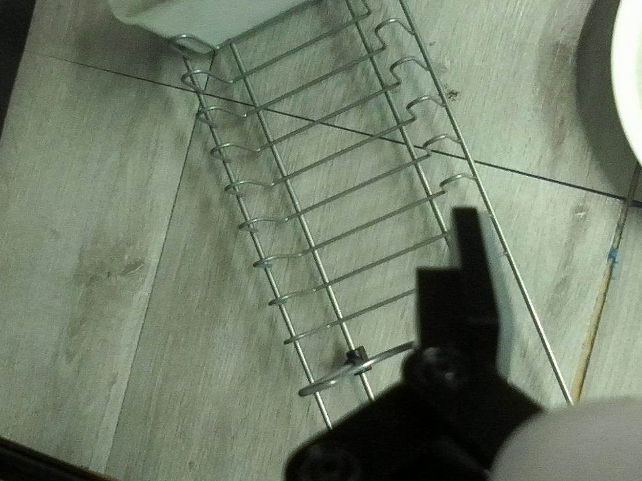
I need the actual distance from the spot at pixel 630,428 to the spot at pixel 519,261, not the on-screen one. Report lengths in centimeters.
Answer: 40.2 cm
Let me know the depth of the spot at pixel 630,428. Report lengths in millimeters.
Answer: 74 mm
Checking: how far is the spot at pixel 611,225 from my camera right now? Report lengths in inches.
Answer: 17.5 in
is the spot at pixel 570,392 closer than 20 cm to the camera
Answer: no
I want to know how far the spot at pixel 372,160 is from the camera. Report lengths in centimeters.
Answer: 49.5 cm
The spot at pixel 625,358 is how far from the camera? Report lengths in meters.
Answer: 0.441 m
